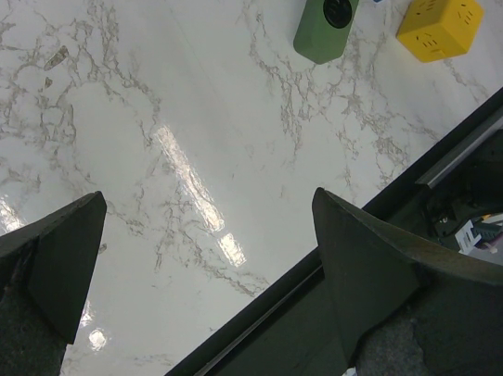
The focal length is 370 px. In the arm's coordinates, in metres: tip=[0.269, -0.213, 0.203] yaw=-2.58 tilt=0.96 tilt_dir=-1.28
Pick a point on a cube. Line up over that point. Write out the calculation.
Cube: pixel (440, 26)
Going straight down, the gripper lands at: (133, 182)
Error right in the picture: about 0.327 m
Error up in the picture: about 0.169 m
Picture right, in the arm's axes = (cos(yaw), sin(yaw)) = (cos(-2.58), sin(-2.58)) = (-0.846, -0.533)
Picture up, in the arm's axes = (-sin(yaw), cos(yaw)) = (0.533, -0.846)
Move = error right * picture right + error up * picture up = 0.327 * (-0.846, -0.533) + 0.169 * (0.533, -0.846) = (-0.187, -0.317) m
New position = tip + move = (0.269, -0.213) + (-0.187, -0.317) = (0.082, -0.530) m
Length of the move = sqrt((-0.187)^2 + (-0.317)^2) = 0.368 m
Already lined up (within 0.02 m)? 0.368 >= 0.02, so no
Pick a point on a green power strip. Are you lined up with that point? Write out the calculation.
Green power strip: pixel (332, 0)
Going straight down, the gripper lands at: (133, 182)
Error right in the picture: about 0.198 m
Error up in the picture: about 0.186 m
Picture right, in the arm's axes = (cos(yaw), sin(yaw)) = (cos(-2.58), sin(-2.58)) = (-0.846, -0.533)
Picture up, in the arm's axes = (-sin(yaw), cos(yaw)) = (0.533, -0.846)
Move = error right * picture right + error up * picture up = 0.198 * (-0.846, -0.533) + 0.186 * (0.533, -0.846) = (-0.068, -0.263) m
New position = tip + move = (0.269, -0.213) + (-0.068, -0.263) = (0.201, -0.476) m
Length of the move = sqrt((-0.068)^2 + (-0.263)^2) = 0.272 m
Lined up (within 0.02 m)? 0.272 >= 0.02, so no
